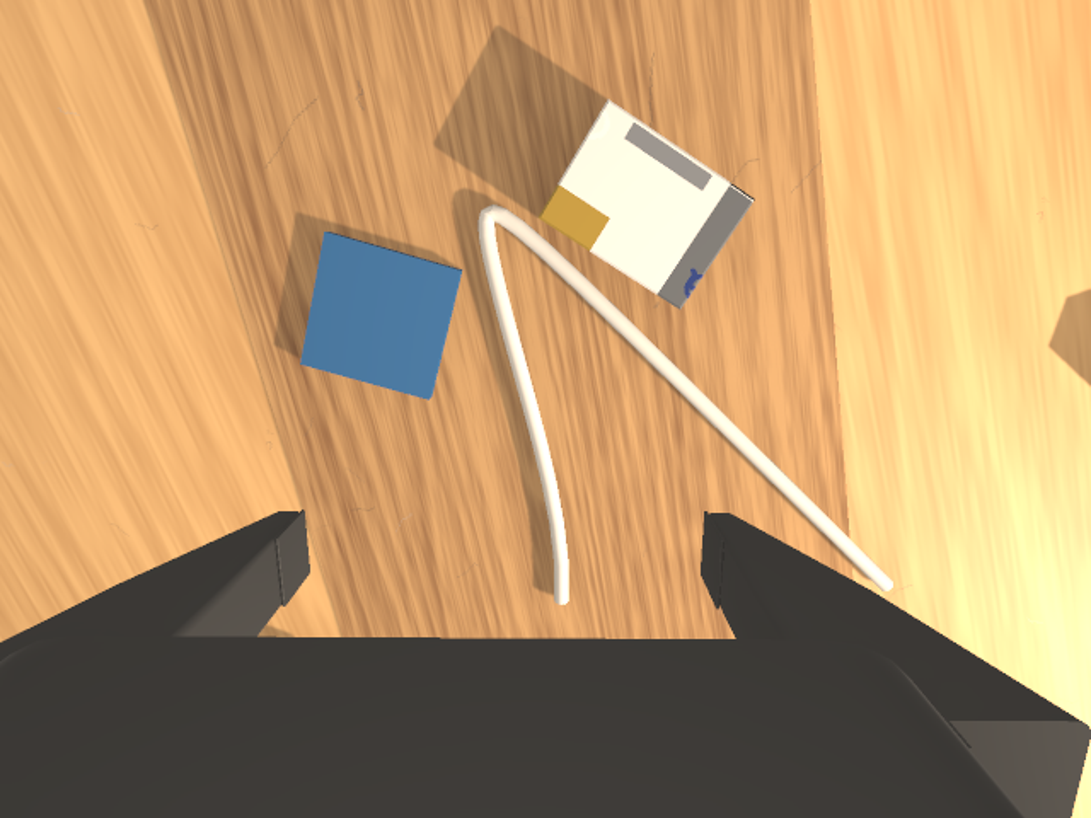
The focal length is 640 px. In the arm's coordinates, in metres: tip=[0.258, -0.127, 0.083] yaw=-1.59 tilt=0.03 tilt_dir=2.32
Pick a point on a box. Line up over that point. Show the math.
Box: pixel (645, 205)
Going straight down, the gripper lands at: (530, 408)
Error right in the image ≈ 0.040 m
Error up in the image ≈ 0.077 m
Image right, in the arm's axes = (cos(yaw), sin(yaw)) = (cos(-1.59), sin(-1.59)) = (-0.019, -1.000)
Image up, in the arm's axes = (-sin(yaw), cos(yaw)) = (1.000, -0.019)
Move = error right * image right + error up * image up = 0.040 * (-0.019, -1.000) + 0.077 * (1.000, -0.019) = (0.076, -0.041) m
Goal = tip + move = (0.258, -0.127) + (0.076, -0.041) = (0.334, -0.168) m
Length of the move = sqrt(0.076^2 + (-0.041)^2) = 0.086 m
Lined up before moving (within 0.02 m)? 0.086 >= 0.02, so no
